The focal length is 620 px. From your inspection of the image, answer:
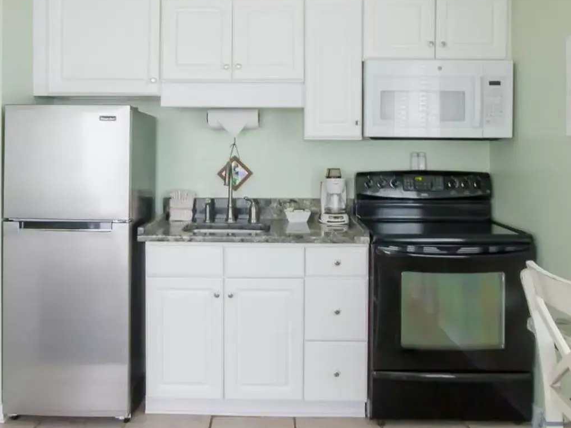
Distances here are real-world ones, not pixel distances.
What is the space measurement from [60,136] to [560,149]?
2.19 m

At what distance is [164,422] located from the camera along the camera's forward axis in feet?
9.77

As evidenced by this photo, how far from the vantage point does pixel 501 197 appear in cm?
350

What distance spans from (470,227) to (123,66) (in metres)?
1.96

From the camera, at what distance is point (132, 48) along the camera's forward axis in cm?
304

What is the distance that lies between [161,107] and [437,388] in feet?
6.68

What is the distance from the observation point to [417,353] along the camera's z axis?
3.00 metres

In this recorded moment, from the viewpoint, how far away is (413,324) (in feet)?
9.85

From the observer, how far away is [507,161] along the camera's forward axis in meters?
3.40

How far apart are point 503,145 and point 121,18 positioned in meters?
2.12

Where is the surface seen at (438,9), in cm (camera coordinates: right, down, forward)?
(77, -105, 321)

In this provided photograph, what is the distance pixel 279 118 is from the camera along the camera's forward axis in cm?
356

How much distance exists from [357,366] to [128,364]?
1078mm

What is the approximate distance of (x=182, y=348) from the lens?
2994 mm

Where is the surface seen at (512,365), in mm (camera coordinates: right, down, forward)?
(1012, 679, 3040)

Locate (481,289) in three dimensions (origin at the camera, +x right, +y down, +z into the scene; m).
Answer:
(0.88, 0.33, 3.01)

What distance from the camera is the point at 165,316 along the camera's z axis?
2973 mm

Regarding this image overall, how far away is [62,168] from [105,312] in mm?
693
